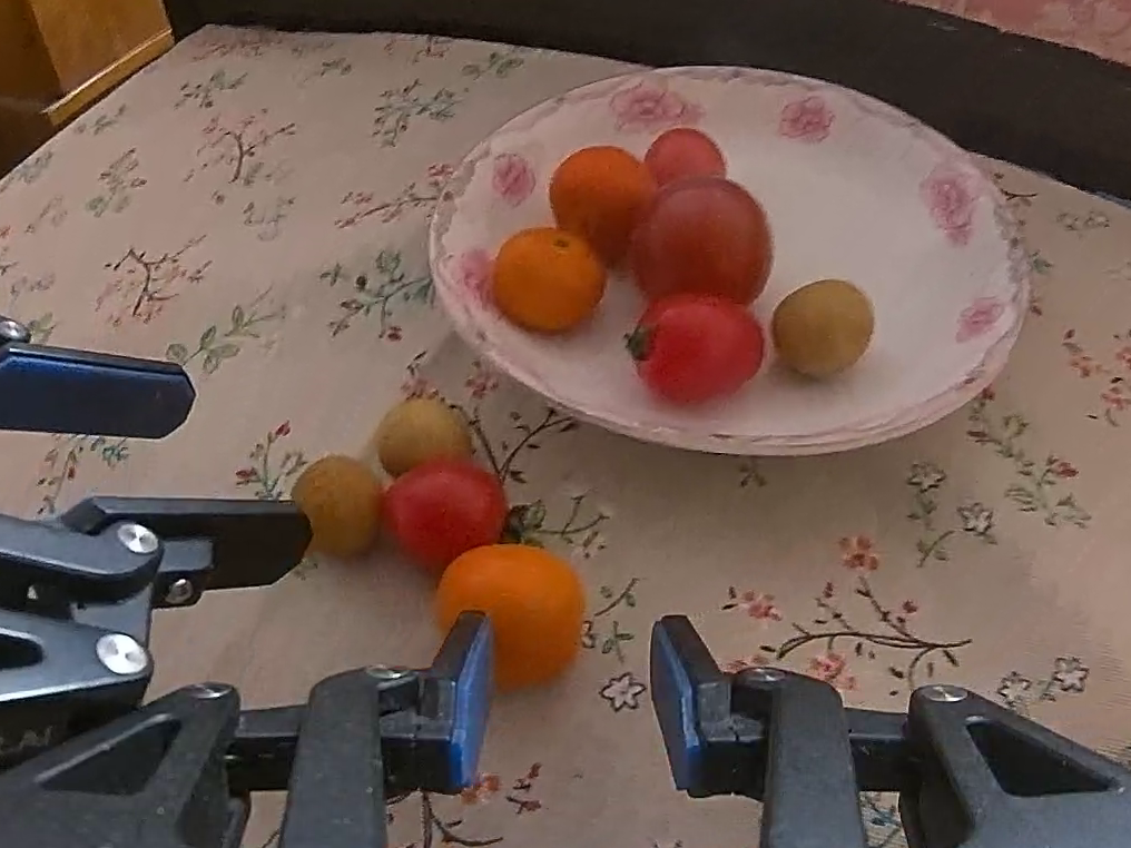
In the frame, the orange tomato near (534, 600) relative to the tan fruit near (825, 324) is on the left.
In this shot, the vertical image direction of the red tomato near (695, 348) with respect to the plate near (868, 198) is down.
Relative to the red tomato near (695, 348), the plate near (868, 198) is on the right in the image.
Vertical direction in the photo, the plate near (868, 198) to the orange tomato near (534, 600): down.
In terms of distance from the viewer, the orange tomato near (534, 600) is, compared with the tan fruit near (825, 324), closer.
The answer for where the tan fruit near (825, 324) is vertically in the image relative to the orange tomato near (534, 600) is up.
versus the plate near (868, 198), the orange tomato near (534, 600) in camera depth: closer
